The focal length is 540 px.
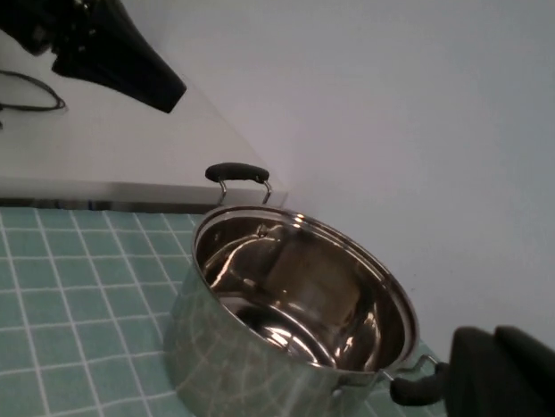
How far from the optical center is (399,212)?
2.421 feet

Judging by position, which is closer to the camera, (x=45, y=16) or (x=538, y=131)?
(x=45, y=16)

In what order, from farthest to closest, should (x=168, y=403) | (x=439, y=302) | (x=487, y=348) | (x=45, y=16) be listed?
1. (x=439, y=302)
2. (x=168, y=403)
3. (x=45, y=16)
4. (x=487, y=348)

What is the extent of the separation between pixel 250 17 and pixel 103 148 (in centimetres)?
40.5

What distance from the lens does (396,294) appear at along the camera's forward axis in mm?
543

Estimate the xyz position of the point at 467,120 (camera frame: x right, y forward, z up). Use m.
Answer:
(0.229, 0.662, 0.106)

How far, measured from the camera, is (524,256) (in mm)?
604

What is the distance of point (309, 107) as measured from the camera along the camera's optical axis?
2.907 ft

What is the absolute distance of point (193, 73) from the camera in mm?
1184

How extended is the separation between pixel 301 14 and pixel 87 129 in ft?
1.287

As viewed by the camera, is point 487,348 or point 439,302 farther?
point 439,302

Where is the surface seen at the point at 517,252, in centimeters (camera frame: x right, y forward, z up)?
(26.8, 60.9, -4.9)

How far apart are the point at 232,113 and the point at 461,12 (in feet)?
1.644

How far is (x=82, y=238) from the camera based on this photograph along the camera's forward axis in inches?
24.17

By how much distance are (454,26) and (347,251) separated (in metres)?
0.322

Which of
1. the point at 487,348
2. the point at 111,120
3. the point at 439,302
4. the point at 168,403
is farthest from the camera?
the point at 111,120

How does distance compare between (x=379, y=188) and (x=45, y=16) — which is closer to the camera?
(x=45, y=16)

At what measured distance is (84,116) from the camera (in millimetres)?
847

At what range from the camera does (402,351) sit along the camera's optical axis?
1.579 ft

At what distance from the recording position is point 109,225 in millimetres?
654

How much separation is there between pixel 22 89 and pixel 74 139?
134 mm

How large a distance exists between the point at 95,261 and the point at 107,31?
1.089ft

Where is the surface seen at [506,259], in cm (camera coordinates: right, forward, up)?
(26.0, 61.9, -5.8)
